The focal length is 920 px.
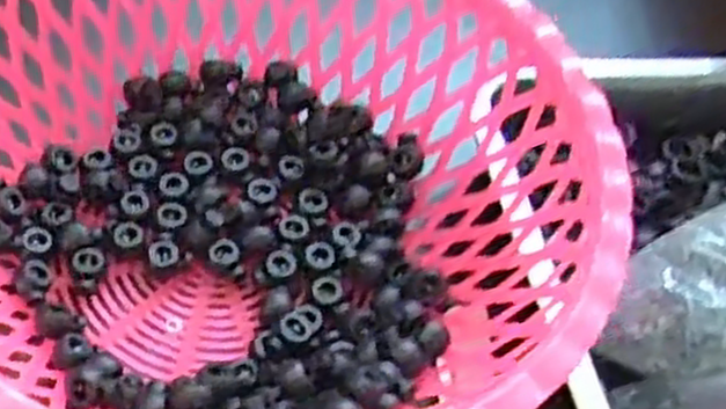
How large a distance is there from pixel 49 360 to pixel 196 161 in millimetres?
130

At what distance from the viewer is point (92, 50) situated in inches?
18.29

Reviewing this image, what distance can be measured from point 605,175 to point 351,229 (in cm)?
11.7

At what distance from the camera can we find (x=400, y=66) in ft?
1.598

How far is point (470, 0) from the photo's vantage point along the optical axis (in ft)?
1.508

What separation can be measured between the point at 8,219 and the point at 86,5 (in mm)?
121

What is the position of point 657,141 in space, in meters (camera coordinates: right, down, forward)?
(0.153, -0.032, 0.539)

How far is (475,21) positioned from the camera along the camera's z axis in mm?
460

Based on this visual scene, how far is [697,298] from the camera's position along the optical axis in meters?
0.421

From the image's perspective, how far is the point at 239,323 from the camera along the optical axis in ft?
1.378

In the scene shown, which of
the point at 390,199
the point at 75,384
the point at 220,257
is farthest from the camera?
the point at 390,199

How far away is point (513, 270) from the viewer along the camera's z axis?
1.364 ft

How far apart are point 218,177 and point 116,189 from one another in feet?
0.171

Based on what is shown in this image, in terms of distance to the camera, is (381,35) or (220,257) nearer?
(220,257)

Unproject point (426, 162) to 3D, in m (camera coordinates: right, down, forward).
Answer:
(0.029, -0.020, 0.478)

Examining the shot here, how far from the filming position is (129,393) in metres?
0.366

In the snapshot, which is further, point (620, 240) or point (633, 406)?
point (633, 406)

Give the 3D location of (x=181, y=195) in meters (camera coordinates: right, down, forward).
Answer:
(-0.088, -0.005, 0.441)

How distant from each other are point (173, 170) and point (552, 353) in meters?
0.207

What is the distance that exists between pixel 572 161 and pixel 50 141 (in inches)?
9.66

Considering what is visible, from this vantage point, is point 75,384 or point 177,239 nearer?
point 75,384

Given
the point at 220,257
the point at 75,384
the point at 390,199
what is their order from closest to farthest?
the point at 75,384 < the point at 220,257 < the point at 390,199

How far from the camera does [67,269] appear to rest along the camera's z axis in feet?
1.339
